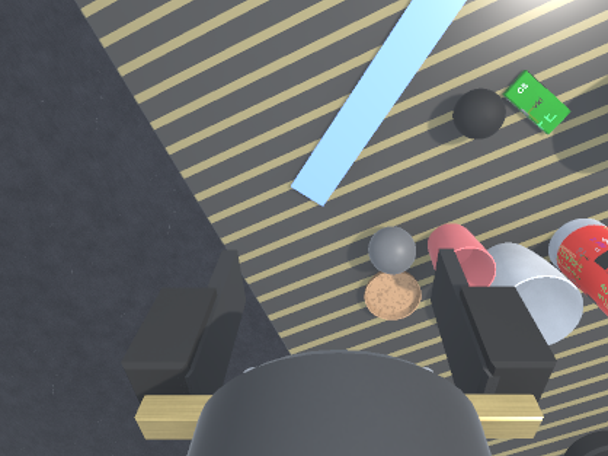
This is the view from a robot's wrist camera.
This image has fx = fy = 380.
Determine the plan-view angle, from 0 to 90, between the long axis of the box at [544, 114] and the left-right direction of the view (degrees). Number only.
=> 36
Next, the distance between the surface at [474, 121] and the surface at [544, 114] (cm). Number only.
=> 7.5
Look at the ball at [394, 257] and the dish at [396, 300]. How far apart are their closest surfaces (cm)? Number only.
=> 0.9
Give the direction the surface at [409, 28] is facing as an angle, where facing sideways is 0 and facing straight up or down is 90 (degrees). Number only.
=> 90
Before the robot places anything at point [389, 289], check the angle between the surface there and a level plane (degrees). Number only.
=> 0
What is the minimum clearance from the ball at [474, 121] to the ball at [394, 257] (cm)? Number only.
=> 9.5
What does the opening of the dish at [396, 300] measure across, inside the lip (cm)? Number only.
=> 5.3
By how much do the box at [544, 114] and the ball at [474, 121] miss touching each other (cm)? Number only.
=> 1.1
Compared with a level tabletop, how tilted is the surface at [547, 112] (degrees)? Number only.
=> 0
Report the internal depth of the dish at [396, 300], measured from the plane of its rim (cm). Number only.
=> 0.8
